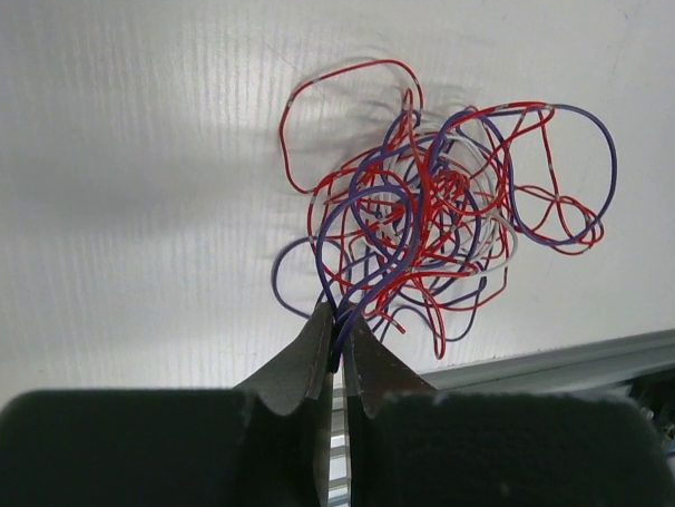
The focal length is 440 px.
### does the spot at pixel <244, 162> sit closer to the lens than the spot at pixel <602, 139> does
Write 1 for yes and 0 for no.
1

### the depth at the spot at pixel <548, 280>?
The picture puts the spot at pixel <548, 280> at a depth of 30.2 centimetres.

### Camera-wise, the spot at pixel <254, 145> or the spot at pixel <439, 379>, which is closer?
Comparing the spot at pixel <254, 145> and the spot at pixel <439, 379>, the smaller distance from the camera belongs to the spot at pixel <254, 145>.

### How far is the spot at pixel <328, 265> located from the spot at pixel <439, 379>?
The estimated distance from the spot at pixel <439, 379> to the spot at pixel <328, 265> is 13.1 centimetres.

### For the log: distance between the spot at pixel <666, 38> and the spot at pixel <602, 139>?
Measured point to point, the spot at pixel <666, 38> and the spot at pixel <602, 139> are 6.8 centimetres apart.

